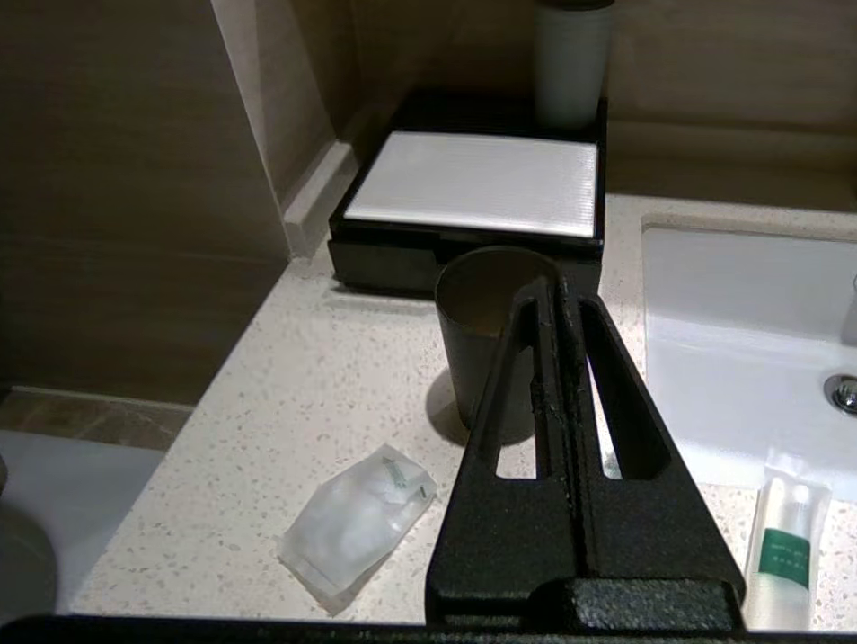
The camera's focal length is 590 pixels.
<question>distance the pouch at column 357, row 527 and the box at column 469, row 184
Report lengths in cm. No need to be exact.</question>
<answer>roughly 28 centimeters</answer>
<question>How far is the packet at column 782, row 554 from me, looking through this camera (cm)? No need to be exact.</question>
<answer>roughly 32 centimeters</answer>
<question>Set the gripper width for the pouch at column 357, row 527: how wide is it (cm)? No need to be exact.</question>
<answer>roughly 6 centimeters</answer>
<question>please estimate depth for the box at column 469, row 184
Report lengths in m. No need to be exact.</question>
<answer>roughly 0.48 meters</answer>
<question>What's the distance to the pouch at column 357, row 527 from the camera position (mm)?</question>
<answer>roughly 323 millimeters</answer>
